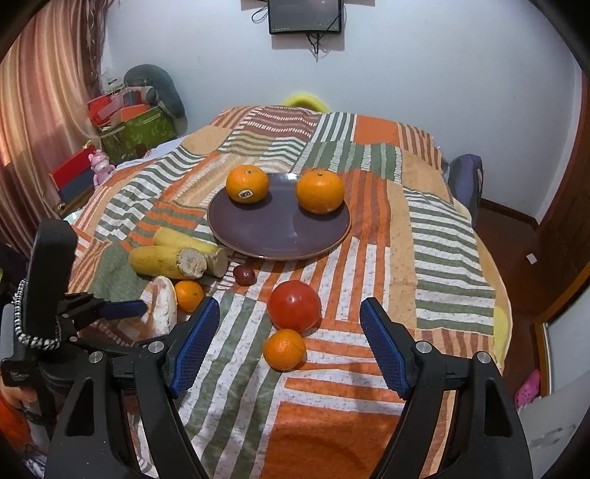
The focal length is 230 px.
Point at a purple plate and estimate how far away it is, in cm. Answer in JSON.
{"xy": [271, 228], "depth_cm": 30.1}
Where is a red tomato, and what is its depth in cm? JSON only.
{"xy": [294, 306], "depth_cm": 19.1}
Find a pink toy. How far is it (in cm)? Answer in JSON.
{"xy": [101, 167], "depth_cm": 71.2}
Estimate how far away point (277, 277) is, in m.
0.25
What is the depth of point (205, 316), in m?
0.09
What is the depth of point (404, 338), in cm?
7.7
